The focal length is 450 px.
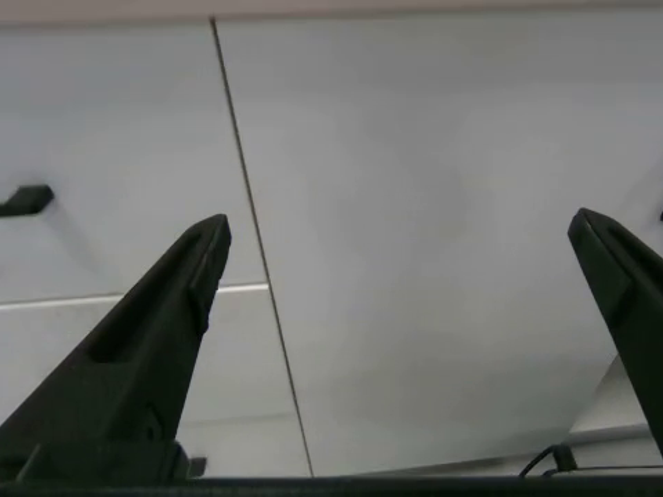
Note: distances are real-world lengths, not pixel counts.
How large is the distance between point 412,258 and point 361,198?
0.080m

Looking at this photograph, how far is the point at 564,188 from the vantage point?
0.344m

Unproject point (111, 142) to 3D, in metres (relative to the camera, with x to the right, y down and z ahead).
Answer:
(-0.143, -0.069, 0.309)

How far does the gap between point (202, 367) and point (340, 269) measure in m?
0.190

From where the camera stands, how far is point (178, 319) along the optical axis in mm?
98

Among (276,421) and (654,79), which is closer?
(654,79)

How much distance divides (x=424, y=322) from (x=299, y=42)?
0.285 metres

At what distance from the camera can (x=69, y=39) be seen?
26.2 centimetres

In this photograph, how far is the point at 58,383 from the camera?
0.078 meters

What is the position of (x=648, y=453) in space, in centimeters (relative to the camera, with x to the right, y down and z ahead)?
(56.3, 36.5, 75.3)

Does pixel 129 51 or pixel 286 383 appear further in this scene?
pixel 286 383

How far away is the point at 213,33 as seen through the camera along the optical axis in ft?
0.855

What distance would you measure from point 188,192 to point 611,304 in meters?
0.290

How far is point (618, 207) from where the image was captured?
14.16 inches

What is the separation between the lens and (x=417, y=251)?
381mm

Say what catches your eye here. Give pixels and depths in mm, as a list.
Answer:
- closed door (456, 207): 351 mm

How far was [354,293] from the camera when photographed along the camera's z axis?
16.16 inches

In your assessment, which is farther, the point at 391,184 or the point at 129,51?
the point at 391,184
